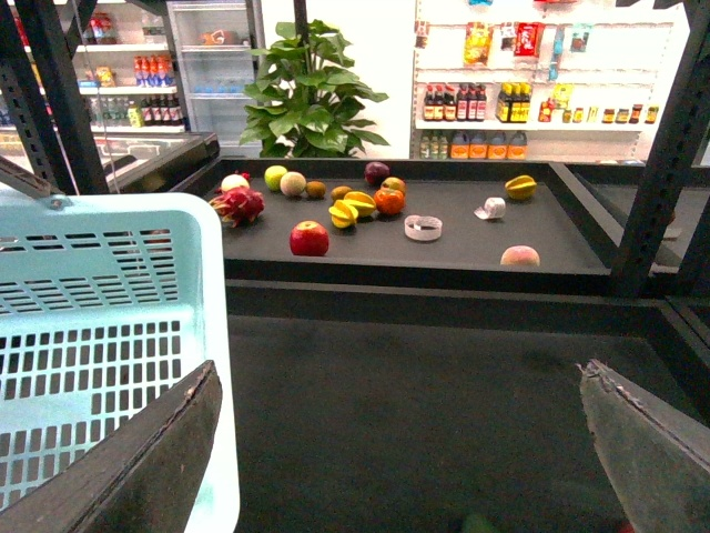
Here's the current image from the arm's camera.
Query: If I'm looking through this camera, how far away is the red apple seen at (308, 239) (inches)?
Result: ~41.1 inches
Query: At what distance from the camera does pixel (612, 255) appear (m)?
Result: ~0.975 meters
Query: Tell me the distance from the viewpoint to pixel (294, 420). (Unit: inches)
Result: ~25.8 inches
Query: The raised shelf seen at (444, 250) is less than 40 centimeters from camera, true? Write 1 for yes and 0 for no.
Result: 0
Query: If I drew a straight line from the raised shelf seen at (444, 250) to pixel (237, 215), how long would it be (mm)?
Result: ~568 millimeters
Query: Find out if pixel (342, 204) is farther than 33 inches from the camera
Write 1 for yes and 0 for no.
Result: 1
